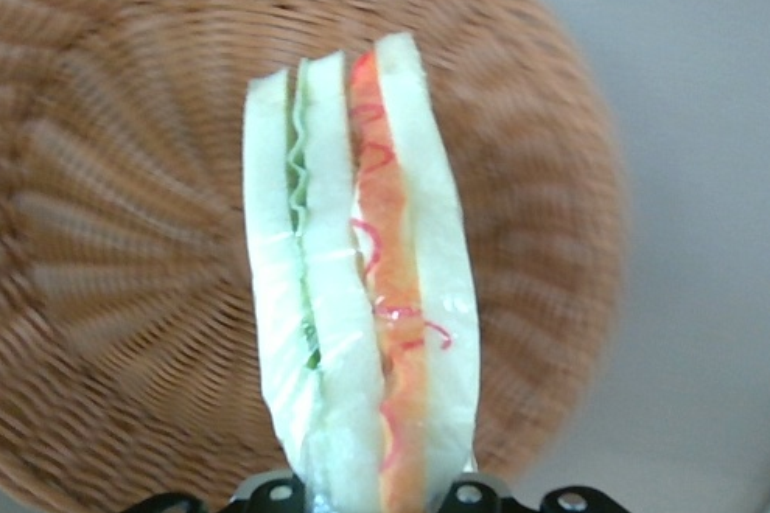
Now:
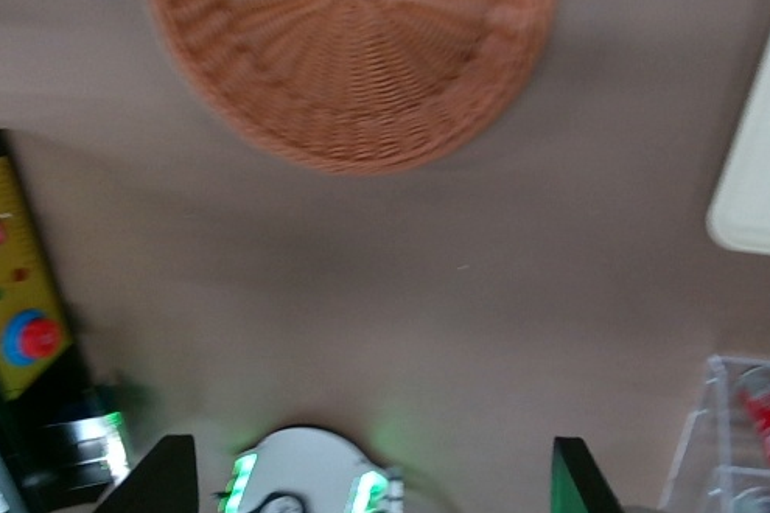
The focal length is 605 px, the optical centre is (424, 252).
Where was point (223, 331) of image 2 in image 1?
out of view
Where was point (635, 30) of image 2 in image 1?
[652, 409]
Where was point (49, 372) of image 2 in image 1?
out of view
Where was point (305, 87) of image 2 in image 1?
[133, 385]
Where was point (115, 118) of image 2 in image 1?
out of view
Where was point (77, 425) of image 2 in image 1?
out of view
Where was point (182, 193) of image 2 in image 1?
out of view
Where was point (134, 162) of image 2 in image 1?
out of view
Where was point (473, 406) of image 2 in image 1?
out of view
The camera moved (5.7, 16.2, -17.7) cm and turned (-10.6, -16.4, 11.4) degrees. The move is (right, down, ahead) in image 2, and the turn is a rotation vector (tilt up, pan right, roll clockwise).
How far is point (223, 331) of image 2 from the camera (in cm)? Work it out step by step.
Match in image 1: out of view, so can't triangulate
Depth by eye ≈ 67.1 cm
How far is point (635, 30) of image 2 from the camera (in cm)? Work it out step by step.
Match in image 1: (652, 409)
Lens distortion: small
With the camera's turn undone = (652, 409) rotated by (10.6, 16.4, -11.4) degrees = (891, 237)
Shift in x = 891 − 635 = 256 px
Pixels from centre = 891 − 424 = 467 px
Depth = (focal length × move right − pixels from centre × move ahead) / shift = (605 × 5.7 − 467 × (-17.7)) / 256 = (3448.5 − (-8265.9)) / 256 = 11714.4 / 256 = 45.8 cm
